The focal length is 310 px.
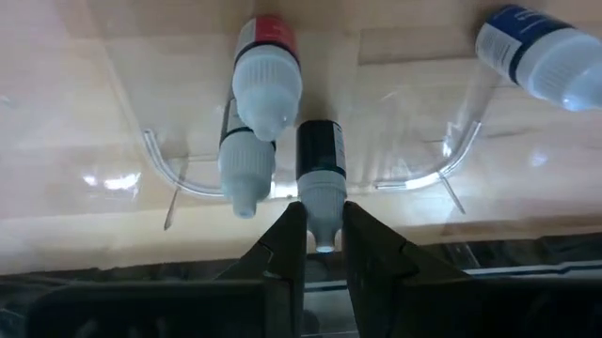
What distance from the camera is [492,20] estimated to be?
0.10m

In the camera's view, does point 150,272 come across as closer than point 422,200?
No

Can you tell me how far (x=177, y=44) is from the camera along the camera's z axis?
10.3 centimetres

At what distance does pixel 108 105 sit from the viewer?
116mm

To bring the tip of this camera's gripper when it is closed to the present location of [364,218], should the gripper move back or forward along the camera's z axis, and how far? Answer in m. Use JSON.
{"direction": "back", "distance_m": 0.020}

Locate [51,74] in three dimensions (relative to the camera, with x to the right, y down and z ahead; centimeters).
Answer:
(-8.7, -3.3, 10.6)

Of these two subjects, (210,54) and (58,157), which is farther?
(58,157)

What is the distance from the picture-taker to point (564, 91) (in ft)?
0.27

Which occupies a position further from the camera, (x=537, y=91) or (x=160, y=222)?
(x=160, y=222)

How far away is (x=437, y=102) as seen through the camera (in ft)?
0.42

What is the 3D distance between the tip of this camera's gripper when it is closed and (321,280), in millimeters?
96

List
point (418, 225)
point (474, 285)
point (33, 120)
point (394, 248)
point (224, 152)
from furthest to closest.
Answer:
point (418, 225), point (33, 120), point (224, 152), point (394, 248), point (474, 285)

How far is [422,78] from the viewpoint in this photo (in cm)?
11.9

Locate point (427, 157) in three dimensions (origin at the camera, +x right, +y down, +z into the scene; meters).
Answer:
(0.062, -0.005, 0.148)

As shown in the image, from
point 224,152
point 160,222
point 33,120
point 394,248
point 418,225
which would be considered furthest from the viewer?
point 418,225

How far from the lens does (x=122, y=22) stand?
0.317 ft

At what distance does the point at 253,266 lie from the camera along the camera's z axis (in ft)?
0.21

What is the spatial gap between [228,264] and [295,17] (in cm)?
15.3

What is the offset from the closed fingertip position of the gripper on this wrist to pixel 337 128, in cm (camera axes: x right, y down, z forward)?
(0.5, -3.4, 1.5)

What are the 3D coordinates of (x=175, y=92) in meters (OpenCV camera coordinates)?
(-0.047, -0.028, 0.115)

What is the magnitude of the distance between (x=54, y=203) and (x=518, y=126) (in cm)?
22.5

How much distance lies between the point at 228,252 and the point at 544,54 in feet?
0.58

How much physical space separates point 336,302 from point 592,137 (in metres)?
0.16

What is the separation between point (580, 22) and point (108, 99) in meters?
0.17

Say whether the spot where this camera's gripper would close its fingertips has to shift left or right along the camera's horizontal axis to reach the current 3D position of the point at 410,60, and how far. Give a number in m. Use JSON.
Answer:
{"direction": "right", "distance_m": 0.031}

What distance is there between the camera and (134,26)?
0.10 m

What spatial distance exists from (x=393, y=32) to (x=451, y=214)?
12.2cm
